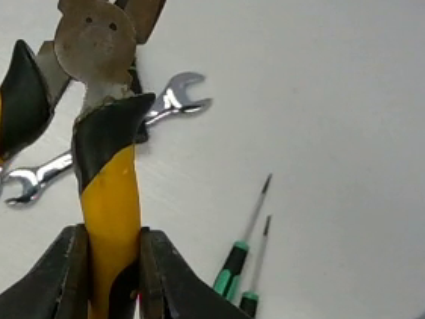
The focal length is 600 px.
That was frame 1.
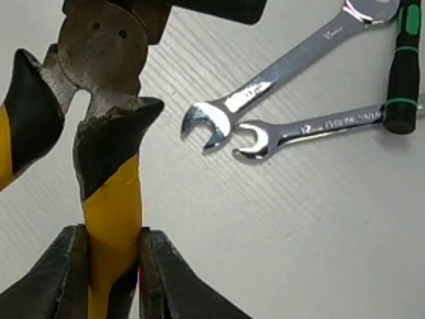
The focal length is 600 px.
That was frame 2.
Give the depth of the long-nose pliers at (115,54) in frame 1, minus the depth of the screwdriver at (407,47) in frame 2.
-227 mm

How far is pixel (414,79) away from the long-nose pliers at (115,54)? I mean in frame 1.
319 mm

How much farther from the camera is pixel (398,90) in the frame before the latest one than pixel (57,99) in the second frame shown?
283 mm

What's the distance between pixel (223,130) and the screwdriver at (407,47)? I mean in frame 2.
113 mm

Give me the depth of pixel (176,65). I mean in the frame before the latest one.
398 mm

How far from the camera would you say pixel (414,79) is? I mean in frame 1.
411 mm

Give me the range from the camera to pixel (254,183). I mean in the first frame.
379 mm

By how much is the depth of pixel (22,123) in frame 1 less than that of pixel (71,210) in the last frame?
209 mm

